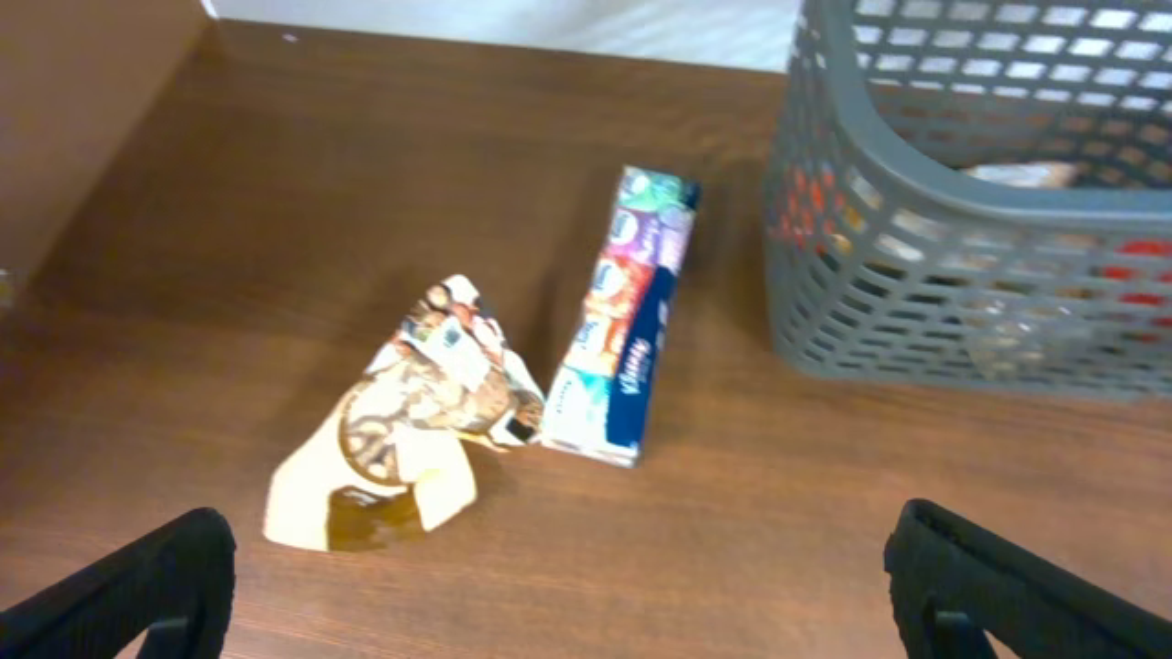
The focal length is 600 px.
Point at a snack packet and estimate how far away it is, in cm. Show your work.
Pixel: (599, 394)
Endpoints: (583, 303), (666, 325)
Apparent span = sqrt((666 - 583)**2 + (325 - 303)**2) = 86 px
Physical span ~ 6.9 cm
Distance = focal length * physical span / apparent span = 600 * 6.9 / 86 = 48.1 cm
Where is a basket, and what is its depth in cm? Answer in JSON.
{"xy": [958, 280], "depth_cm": 35.1}
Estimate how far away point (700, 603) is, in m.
0.428
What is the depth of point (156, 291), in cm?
54.6
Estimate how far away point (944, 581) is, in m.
0.085
